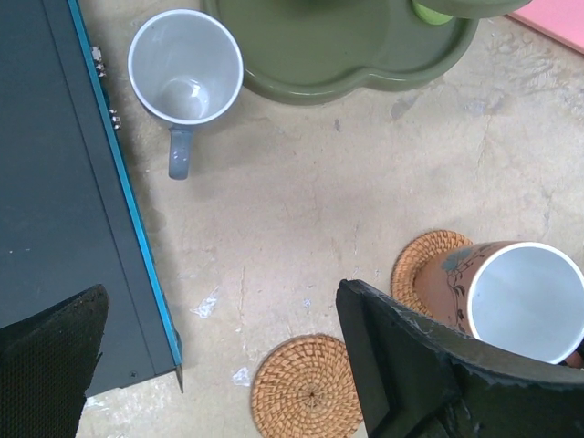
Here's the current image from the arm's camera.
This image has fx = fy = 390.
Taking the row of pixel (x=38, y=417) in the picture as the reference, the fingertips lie above it.
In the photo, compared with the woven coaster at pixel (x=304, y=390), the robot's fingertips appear higher.
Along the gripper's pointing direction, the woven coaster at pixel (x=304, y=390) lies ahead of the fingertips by 4.1cm.
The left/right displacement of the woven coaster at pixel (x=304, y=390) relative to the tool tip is 5.6cm to the right.
